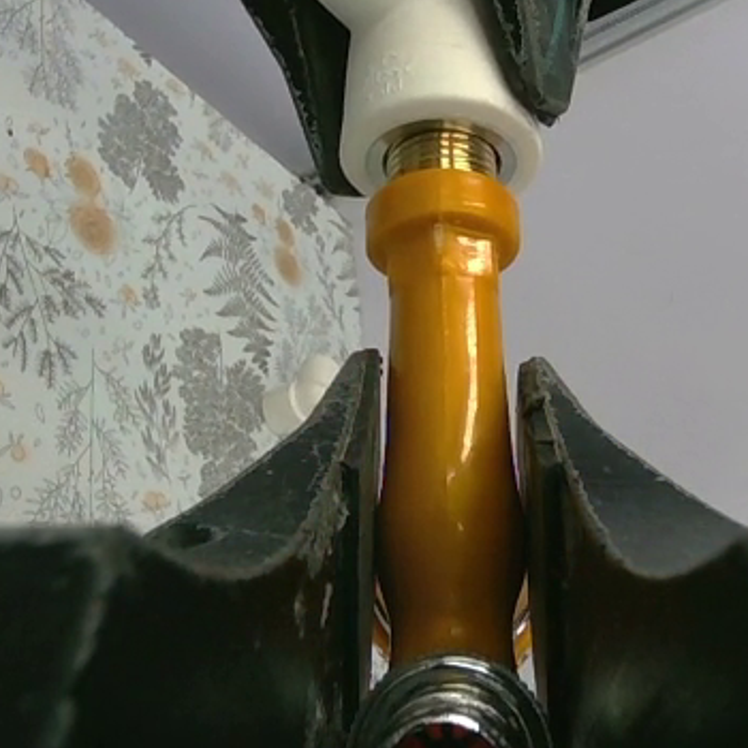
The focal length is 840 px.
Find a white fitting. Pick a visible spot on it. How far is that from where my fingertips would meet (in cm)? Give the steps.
Where the fingertips would meet: at (452, 373), depth ≈ 14.9 cm
White fitting: at (289, 404), depth ≈ 66.4 cm
Ahead = object depth − fingertip depth = 66.4 − 14.9 = 51.5 cm
Right of the fingertips ≈ -13.6 cm
Down from the fingertips ≈ 8.6 cm
Total distance = √(ahead² + right² + down²) = √(51.5² + (-13.6)² + 8.6²) = 54.0 cm
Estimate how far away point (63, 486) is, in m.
0.468
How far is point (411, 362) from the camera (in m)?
0.128
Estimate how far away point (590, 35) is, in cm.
86.7
